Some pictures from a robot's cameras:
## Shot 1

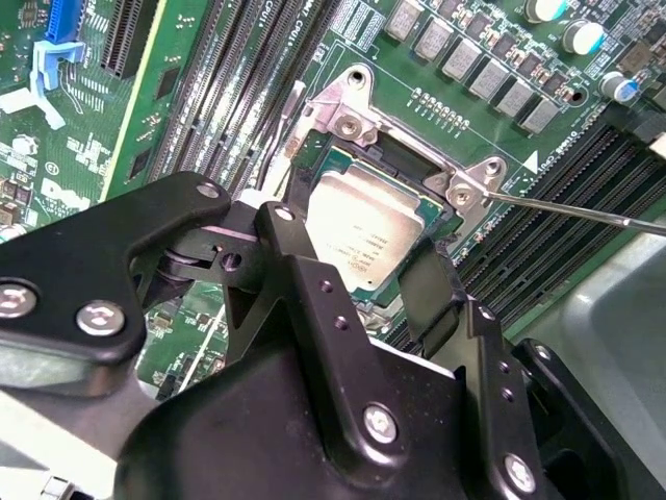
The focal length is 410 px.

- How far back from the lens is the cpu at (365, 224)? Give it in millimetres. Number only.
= 150
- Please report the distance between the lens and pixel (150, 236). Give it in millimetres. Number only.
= 81
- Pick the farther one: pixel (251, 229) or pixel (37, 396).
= pixel (251, 229)
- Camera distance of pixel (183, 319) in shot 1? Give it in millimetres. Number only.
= 193
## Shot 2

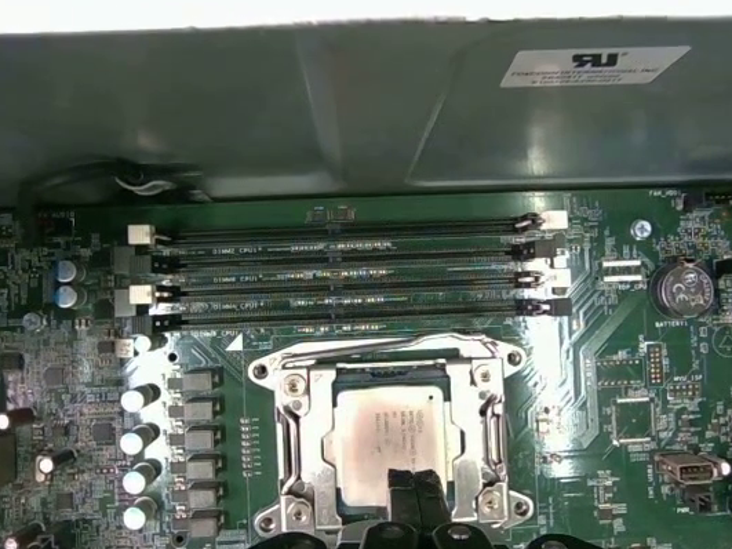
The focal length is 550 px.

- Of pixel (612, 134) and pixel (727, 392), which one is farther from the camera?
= pixel (727, 392)
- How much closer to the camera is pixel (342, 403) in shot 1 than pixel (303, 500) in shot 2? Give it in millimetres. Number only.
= 133
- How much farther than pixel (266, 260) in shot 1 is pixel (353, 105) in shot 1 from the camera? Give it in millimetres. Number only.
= 34
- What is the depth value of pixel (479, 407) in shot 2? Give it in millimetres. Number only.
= 196
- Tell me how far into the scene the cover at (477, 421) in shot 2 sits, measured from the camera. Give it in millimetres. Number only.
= 196
